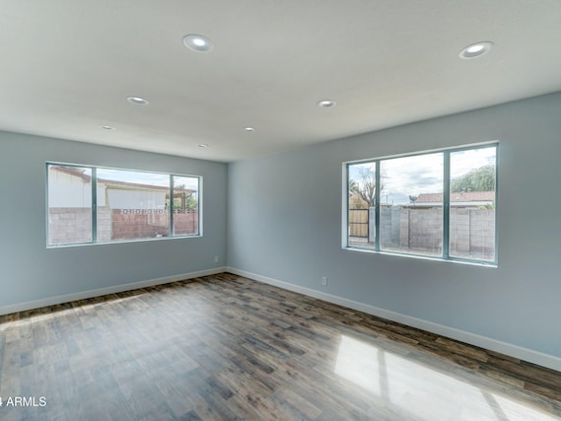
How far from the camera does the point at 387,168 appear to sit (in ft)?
12.0

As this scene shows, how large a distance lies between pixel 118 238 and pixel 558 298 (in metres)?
6.05

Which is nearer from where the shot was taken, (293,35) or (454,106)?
(293,35)

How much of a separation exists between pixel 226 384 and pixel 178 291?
2858 mm

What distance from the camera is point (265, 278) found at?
529 centimetres

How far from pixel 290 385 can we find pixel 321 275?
2.23 meters

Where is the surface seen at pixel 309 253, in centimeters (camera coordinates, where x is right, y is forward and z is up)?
(50, 451, -75)

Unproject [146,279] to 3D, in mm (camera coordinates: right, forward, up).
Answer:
(-2524, 5090, -1306)

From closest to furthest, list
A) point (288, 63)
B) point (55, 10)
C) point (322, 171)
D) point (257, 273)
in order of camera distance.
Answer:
point (55, 10)
point (288, 63)
point (322, 171)
point (257, 273)

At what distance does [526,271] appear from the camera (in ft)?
8.18

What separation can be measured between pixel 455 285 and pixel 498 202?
3.32 feet

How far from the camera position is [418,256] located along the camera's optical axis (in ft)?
10.7

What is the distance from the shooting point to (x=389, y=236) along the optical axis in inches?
142

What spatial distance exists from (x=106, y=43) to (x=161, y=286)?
4336 mm

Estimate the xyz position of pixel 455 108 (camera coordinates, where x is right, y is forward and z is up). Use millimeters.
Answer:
(1901, 2782, 1104)

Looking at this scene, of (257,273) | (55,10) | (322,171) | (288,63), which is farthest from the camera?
(257,273)

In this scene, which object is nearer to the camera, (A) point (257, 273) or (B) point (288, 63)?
(B) point (288, 63)

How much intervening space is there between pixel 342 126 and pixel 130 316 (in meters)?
3.85

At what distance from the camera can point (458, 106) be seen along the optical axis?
8.94 ft

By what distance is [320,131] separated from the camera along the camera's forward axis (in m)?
3.69

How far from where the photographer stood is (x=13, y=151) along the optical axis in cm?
389

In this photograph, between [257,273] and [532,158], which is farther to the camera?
[257,273]

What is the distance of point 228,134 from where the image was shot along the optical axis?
3.85 m
